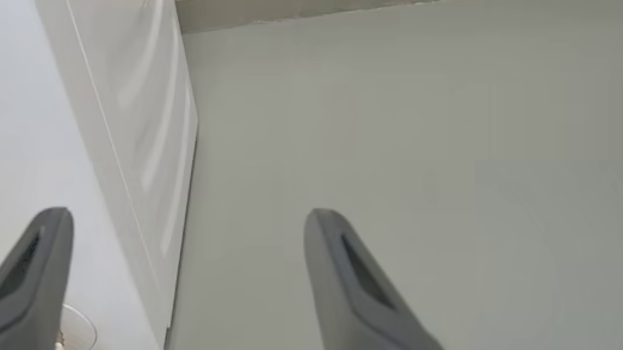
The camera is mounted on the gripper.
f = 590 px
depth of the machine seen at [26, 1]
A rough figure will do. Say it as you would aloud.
Thirty-two centimetres.
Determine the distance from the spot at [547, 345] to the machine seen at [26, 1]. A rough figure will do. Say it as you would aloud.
Fifty-four centimetres.
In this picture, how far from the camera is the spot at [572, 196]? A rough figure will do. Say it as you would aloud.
Seventy-five centimetres.
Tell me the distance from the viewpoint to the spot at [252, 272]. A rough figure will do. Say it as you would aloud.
Sixty-eight centimetres.
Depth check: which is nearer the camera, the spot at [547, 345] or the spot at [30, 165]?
The spot at [30, 165].
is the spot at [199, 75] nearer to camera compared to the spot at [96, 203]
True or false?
False.
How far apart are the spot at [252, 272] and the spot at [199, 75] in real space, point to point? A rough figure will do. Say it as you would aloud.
Forty-five centimetres.
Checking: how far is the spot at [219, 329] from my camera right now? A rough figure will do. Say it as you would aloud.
Sixty-two centimetres.
